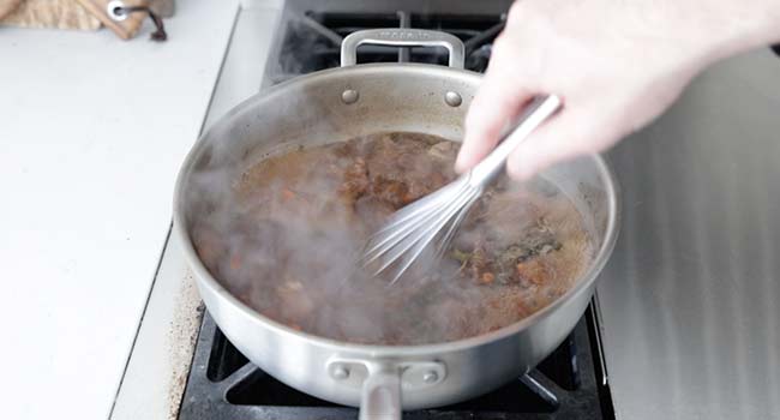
Report the depth value at the whisk at (444, 205).
Roughly 867 millimeters

The surface at (281, 301) is how far from the camera?
Roughly 857 millimeters

distance from camera to the pan handle at (402, 42)?
Roughly 971 millimeters

When you look at this picture and think about how far things are from the camera, which would you say is nearer, the pan rim at (360, 347) or the surface at (673, 229)?
The pan rim at (360, 347)

how far is the pan handle at (402, 42) from the whisk at (444, 205) in real life
Roughly 165 millimeters

